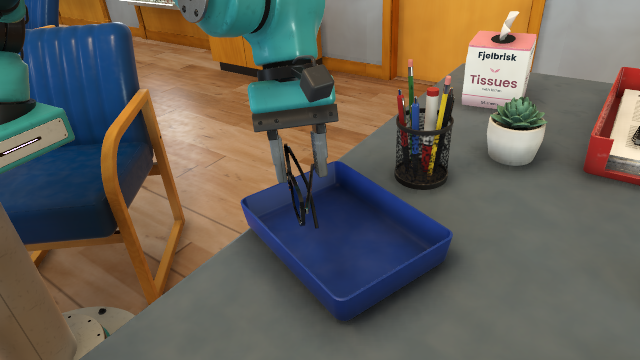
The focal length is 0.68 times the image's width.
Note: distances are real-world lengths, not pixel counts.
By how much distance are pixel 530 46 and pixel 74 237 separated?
4.306 feet

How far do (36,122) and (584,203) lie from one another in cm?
102.8

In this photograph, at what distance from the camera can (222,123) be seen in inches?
112.34

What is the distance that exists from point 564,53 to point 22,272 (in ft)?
9.164

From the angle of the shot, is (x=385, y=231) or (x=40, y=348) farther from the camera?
(x=40, y=348)

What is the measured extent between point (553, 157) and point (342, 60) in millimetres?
2937

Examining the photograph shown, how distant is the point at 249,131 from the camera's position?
272.7 centimetres

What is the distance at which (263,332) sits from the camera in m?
0.458

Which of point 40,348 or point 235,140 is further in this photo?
point 235,140

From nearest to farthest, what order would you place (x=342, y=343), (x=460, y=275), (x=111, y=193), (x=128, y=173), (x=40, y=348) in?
(x=342, y=343)
(x=460, y=275)
(x=40, y=348)
(x=111, y=193)
(x=128, y=173)

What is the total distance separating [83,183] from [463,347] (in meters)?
1.292

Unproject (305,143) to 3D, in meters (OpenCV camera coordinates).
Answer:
(-0.084, -0.211, 2.545)

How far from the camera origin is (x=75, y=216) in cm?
129.1

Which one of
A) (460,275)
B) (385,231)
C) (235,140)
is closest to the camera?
(460,275)

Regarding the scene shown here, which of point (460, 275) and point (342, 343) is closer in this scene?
point (342, 343)

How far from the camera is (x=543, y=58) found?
2.646m

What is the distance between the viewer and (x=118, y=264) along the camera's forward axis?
175.9 centimetres

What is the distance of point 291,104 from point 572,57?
8.638 feet

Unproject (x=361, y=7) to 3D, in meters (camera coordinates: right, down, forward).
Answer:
(0.302, -1.256, 3.201)

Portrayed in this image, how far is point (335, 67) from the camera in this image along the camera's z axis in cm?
357.3

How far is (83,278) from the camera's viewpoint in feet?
5.586

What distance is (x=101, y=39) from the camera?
5.086 ft

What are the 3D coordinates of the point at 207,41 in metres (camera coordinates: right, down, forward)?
(-1.105, -1.360, 4.317)
